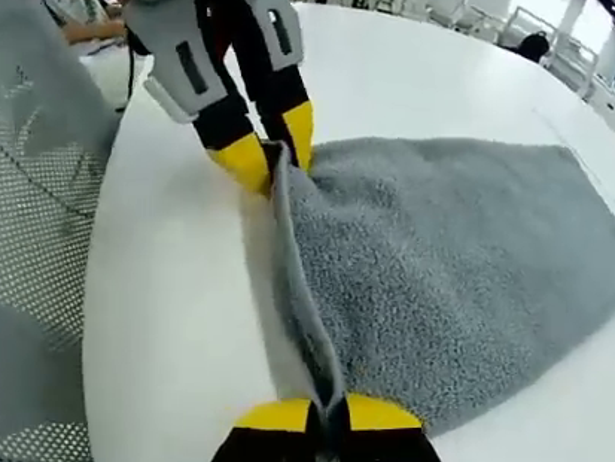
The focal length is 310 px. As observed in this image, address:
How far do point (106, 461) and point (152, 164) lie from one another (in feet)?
0.612

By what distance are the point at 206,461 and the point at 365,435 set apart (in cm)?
7.2

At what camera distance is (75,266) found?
14.5 centimetres

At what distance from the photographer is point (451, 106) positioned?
32.6 cm

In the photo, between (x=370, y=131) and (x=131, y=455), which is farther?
(x=370, y=131)

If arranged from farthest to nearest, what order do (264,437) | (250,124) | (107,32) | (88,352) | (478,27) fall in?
(478,27) → (107,32) → (250,124) → (88,352) → (264,437)

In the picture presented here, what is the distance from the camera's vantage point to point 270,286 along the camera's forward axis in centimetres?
15.6

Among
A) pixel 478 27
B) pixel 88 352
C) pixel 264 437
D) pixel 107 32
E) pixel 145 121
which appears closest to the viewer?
pixel 264 437

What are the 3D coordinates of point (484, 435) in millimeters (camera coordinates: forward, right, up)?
(113, 88, -100)

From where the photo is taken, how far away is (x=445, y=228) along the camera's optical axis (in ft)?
0.618

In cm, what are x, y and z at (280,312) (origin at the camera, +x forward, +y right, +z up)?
(14.7, -1.3, -3.9)

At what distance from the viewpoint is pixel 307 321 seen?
0.140 metres

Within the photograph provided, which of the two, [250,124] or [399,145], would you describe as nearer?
[250,124]

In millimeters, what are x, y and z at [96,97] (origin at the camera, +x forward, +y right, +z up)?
(208, -181, 118)

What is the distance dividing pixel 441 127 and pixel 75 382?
13.87 inches

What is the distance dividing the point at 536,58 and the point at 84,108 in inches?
126.71

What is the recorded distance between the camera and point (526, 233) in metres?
0.196

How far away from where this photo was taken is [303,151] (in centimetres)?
20.6

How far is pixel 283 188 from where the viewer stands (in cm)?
18.0

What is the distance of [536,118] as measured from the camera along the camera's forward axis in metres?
0.390

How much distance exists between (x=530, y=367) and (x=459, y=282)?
6.9 centimetres

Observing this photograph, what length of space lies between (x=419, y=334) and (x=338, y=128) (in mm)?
179
